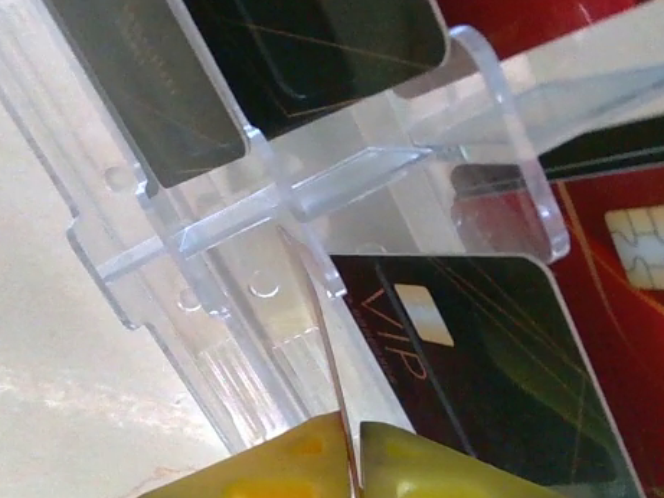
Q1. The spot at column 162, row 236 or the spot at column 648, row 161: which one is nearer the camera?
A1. It looks like the spot at column 648, row 161 is nearer.

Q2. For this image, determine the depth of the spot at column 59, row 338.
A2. Depth: 15.8 cm.

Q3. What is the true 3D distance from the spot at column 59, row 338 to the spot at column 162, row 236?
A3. Approximately 4.2 cm.

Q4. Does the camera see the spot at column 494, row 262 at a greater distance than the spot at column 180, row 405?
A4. No

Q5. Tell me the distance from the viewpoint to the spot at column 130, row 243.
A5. The camera is 15.2 cm from the spot at column 130, row 243.

